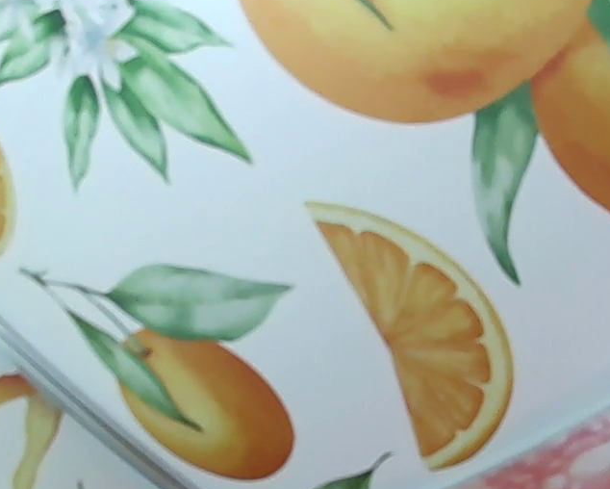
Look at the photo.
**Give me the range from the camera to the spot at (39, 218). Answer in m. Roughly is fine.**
0.77 meters.

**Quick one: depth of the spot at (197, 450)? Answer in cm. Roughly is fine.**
90 centimeters.

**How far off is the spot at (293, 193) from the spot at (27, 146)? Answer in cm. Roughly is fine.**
35 centimeters.

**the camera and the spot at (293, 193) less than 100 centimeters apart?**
Yes.

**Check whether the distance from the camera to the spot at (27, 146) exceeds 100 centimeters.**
No.

